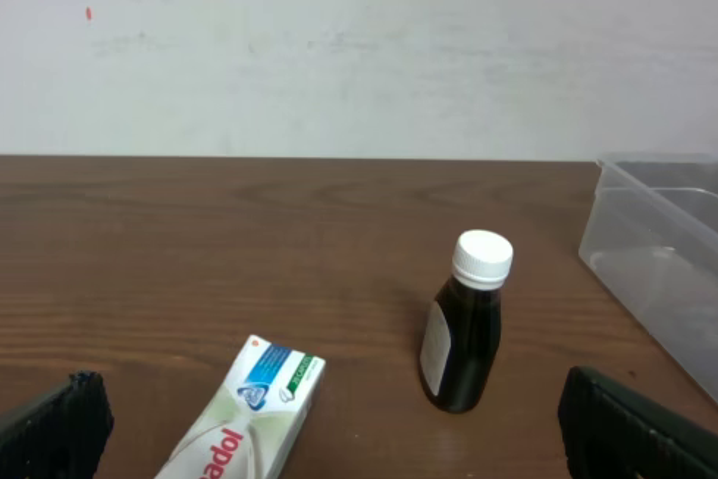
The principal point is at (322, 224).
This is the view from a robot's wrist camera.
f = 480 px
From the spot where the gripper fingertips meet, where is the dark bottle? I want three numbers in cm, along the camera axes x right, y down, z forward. (7.8, 2.7, 17.1)
